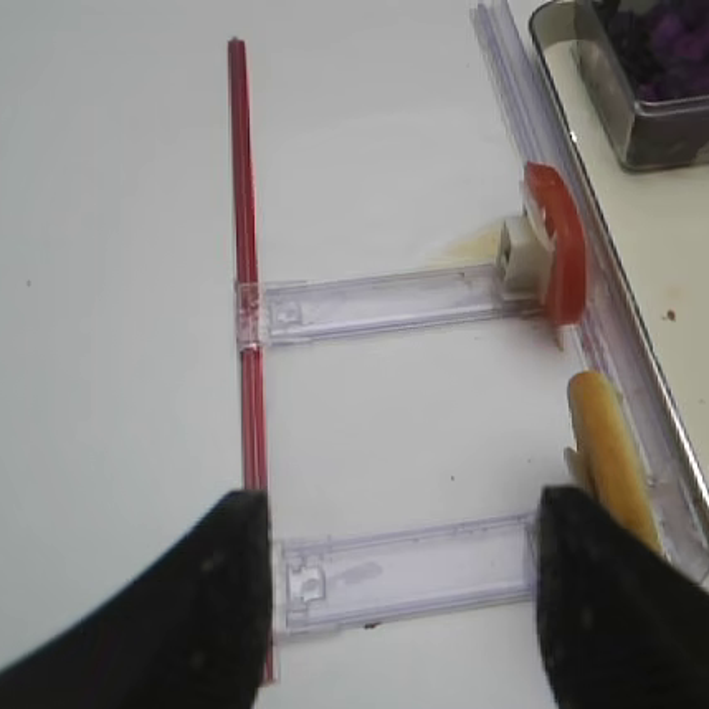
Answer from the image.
**Is the tomato slice at column 566, row 296 within 5 cm of the gripper's line of approach? Answer yes or no.**
no

**how much further forward from the gripper tips to the tomato slice at column 566, row 296**
roughly 24.8 cm

